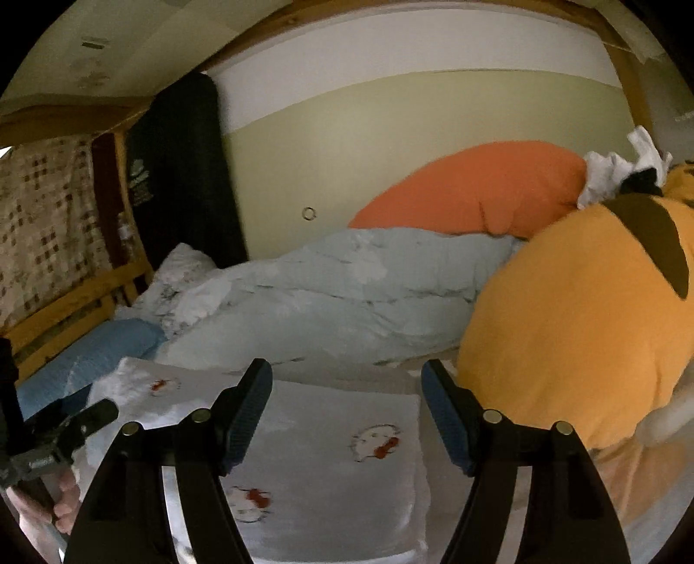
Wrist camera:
- pixel (146, 162)/the orange pillow seen at (477, 191) farther from lens: pixel (146, 162)
